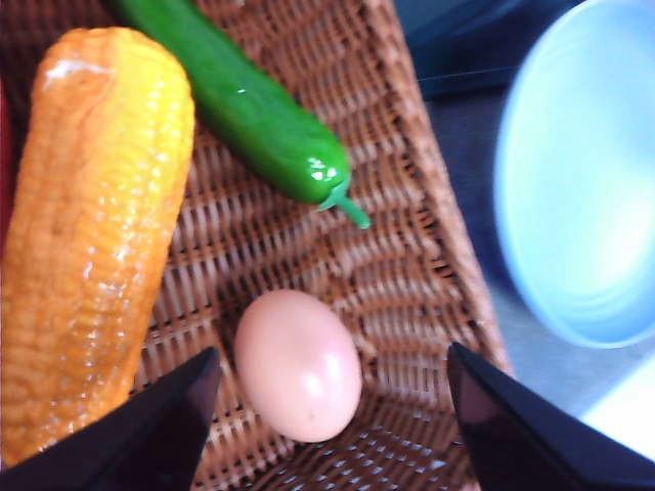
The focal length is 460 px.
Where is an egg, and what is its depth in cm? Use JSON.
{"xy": [298, 364], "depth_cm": 15.7}
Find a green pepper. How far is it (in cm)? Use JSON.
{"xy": [261, 107], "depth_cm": 17.7}
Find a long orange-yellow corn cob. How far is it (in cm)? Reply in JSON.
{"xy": [93, 235], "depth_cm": 12.8}
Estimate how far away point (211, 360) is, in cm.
11.6
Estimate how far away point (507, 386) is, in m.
0.10
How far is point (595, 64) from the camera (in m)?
0.32
